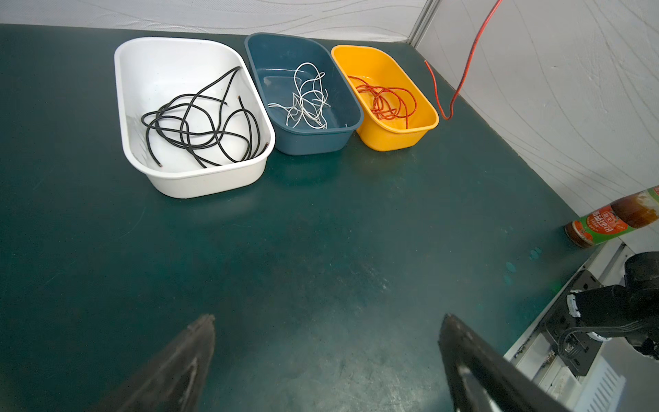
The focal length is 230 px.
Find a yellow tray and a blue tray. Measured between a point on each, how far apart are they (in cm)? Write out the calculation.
Yellow tray: at (367, 63), depth ≈ 54.6 cm
Blue tray: at (275, 52), depth ≈ 46.1 cm
Difference across the image ≈ 20.1 cm
Depth difference = 54.6 − 46.1 = 8.5 cm
Straight-line distance = √(difference across the image² + depth difference²) = √(20.1² + 8.5²) = 21.8 cm
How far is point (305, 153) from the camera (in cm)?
38.0
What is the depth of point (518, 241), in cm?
43.2
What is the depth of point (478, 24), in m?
0.647
